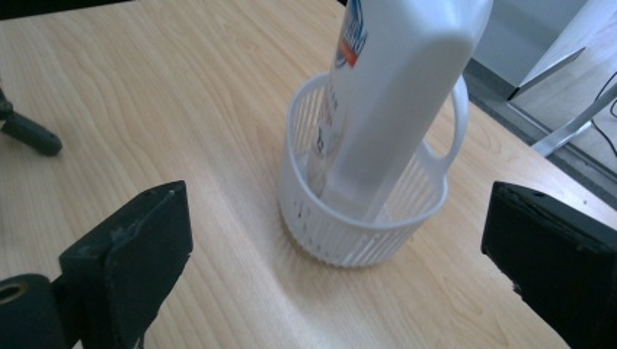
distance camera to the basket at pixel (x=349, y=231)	201 mm
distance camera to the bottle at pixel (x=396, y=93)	131 mm
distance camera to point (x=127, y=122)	311 mm
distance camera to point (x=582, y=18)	1228 mm
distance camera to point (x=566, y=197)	331 mm
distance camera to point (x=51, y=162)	274 mm
